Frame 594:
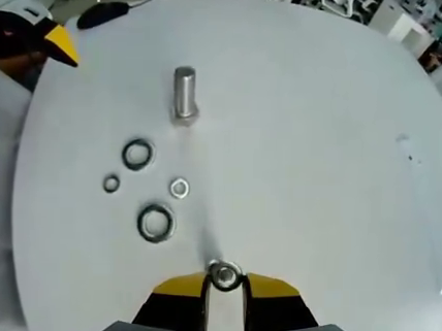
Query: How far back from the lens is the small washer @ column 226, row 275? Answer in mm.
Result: About 116 mm.
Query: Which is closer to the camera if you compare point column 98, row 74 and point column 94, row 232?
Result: Point column 94, row 232.
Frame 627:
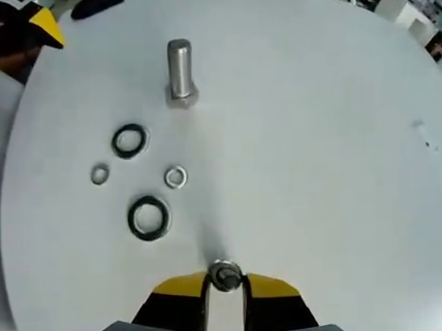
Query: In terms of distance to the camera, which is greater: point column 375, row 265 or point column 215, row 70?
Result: Point column 215, row 70.
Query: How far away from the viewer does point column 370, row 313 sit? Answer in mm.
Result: About 134 mm.
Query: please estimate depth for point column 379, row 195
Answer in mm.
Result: About 185 mm.
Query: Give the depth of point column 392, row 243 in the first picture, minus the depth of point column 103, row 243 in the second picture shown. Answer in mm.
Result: 60 mm.
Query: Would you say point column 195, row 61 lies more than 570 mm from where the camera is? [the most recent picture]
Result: No.
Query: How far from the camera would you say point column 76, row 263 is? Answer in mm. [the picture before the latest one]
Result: About 155 mm.
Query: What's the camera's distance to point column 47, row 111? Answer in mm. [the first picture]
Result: About 219 mm.
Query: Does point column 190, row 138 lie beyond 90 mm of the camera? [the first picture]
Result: Yes.
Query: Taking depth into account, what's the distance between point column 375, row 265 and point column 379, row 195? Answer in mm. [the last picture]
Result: About 73 mm.
